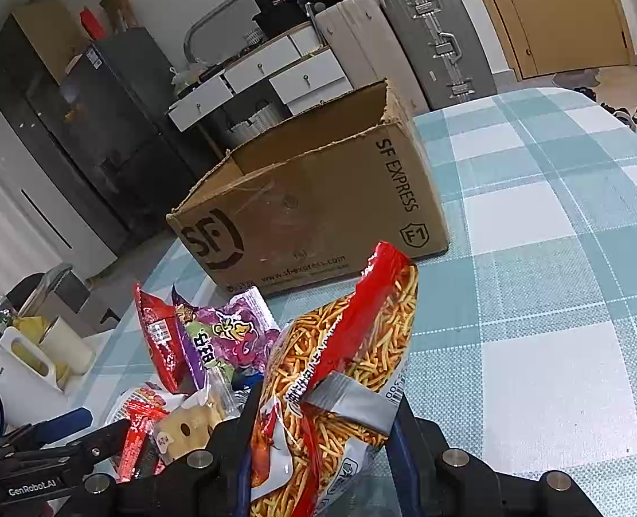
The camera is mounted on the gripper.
(1) Checking: how far is point column 155, row 119 from my camera right now? Give it in millimeters. Roughly is fine. Number only.
Solution: 1816
(2) camera to point column 411, row 505 distance pls
Give it in millimeters. Roughly is fine. Number only.
Solution: 62
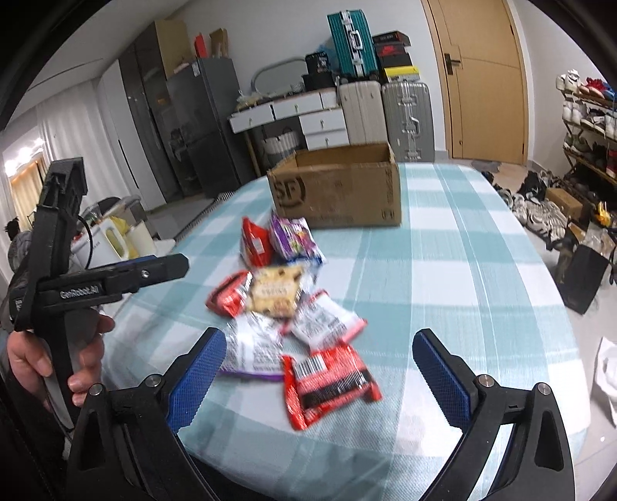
(3) Checking: how far is point column 430, row 160 from my camera right now? Give it in millimeters. Roughly is fine. Number only.
Solution: 1527
(4) camera to point column 348, row 300 distance pls
Give it in millimeters. Roughly is fine. Number only.
Solution: 259
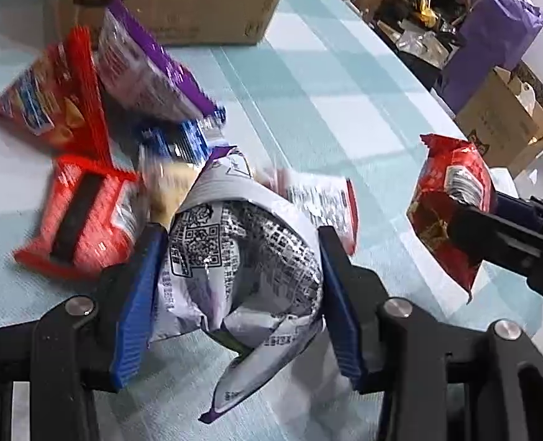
(5) Checking: how far is point column 186, row 108 from my camera right now? Give it in millimeters. Roughly is fine. Number only.
Solution: 209
(6) camera to point column 0, row 368 distance pls
Give it in millimeters. Roughly is fine. Number only.
Solution: 65
